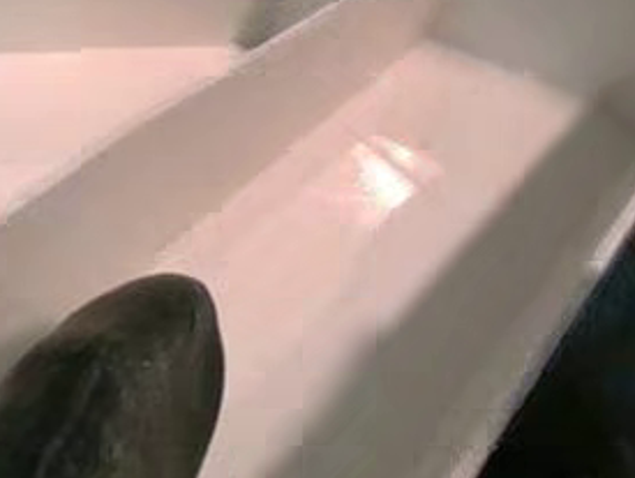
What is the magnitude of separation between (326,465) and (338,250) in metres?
0.035

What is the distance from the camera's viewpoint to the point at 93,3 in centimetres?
15.2

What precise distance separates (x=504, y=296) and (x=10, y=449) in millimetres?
94

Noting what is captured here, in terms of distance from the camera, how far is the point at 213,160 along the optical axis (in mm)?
138

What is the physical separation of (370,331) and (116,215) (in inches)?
1.55

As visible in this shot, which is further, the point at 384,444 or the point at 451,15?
the point at 451,15

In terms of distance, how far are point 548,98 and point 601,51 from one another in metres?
0.014

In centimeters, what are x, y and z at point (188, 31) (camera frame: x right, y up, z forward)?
(-2.3, 3.8, 17.1)

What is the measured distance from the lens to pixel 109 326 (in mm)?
83

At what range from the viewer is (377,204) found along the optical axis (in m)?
0.152

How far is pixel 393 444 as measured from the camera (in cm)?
12.4

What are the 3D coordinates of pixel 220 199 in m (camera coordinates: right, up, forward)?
(-0.014, 0.006, 0.142)

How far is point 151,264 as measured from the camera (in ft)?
0.437

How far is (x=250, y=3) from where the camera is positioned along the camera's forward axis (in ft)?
0.586

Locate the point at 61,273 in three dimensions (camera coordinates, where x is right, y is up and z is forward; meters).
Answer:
(-0.031, -0.004, 0.117)

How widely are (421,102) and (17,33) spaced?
7.0 centimetres

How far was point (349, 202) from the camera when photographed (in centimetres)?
15.1

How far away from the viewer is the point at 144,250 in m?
0.131

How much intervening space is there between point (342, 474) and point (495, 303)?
1.56 inches

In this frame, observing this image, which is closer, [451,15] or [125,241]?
[125,241]

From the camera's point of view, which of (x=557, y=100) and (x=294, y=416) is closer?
(x=294, y=416)
